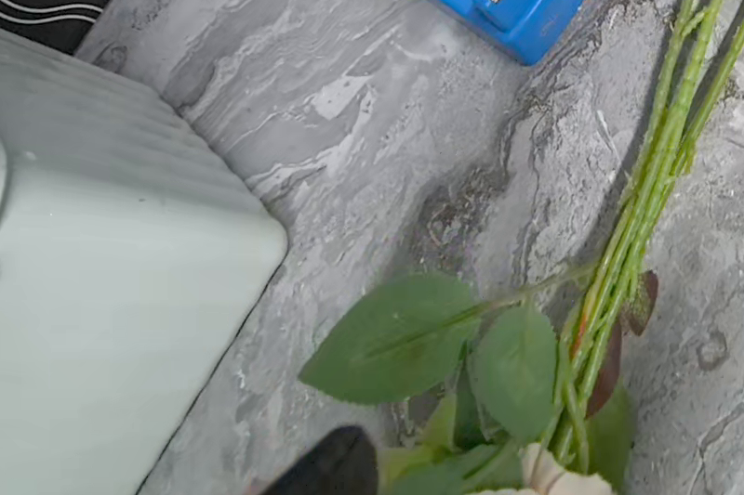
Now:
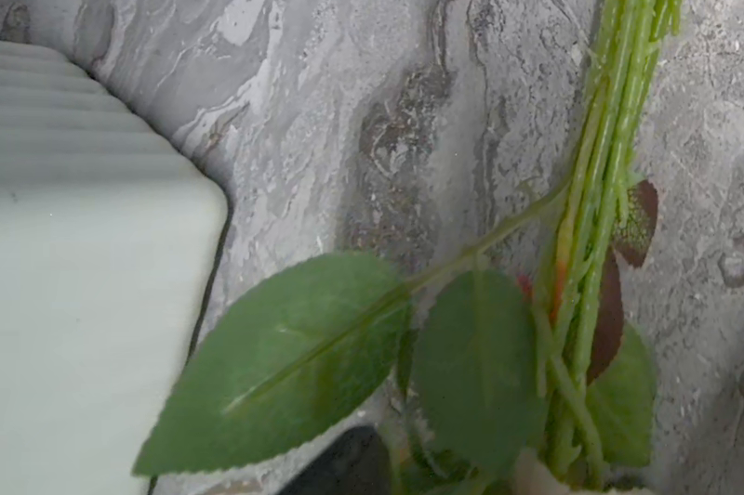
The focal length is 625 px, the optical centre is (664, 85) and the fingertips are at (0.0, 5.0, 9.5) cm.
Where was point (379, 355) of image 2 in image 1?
[449, 353]
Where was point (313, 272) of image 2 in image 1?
[418, 284]
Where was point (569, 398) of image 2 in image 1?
[573, 415]
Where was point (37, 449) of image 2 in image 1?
[84, 427]
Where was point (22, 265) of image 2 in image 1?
[153, 257]
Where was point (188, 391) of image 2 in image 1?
[333, 341]
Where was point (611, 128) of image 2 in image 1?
[634, 229]
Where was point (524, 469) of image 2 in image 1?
[534, 453]
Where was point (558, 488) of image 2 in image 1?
[557, 468]
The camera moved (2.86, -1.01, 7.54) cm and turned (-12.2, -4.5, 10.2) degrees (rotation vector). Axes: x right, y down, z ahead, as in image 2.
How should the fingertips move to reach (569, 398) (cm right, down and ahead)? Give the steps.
Match in image 1: (573, 415)
Lens distortion: small
Without the rotation = (573, 415) rotated by (12.2, 4.5, -10.2) degrees = (671, 265)
Disparity in y = 265 - 398 = -133 px
Pixels from centre = 265 - 85 = 180 px
Depth = (focal length * move down - pixels from centre * move ahead) / disparity = (625 * (-1.01) - 180 * 7.54) / (-133) = (-631.25 - 1357.2) / (-133) = -1988.45 / (-133) = 15.0 cm
Right of the camera ≈ -2.3 cm
Down from the camera ≈ 7.1 cm
From the fingertips = (right, down, depth) - fingertips = (-2.3, 7.1, 15.0) - (0.0, 5.0, 9.5) = (-2.3, 2.1, 5.5) cm
Between the fingers? no
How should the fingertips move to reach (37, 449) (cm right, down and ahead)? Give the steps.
Match in image 1: (84, 427)
Lens distortion: small
Without the rotation = (84, 427) rotated by (12.2, 4.5, -10.2) degrees = (264, 332)
Disparity in x = 264 - 37 = 227 px
Pixels from centre = 264 - 664 = -400 px
Depth = (focal length * move right - pixels from centre * move ahead) / disparity = (625 * 2.86 - (-400) * 7.54) / 227 = (1787.5 - (-3016)) / 227 = 4803.5 / 227 = 21.2 cm
Right of the camera ≈ -21.3 cm
Down from the camera ≈ 11.7 cm
From the fingertips = (right, down, depth) - fingertips = (-21.3, 11.7, 21.2) - (0.0, 5.0, 9.5) = (-21.3, 6.7, 11.7) cm
Between the fingers? no
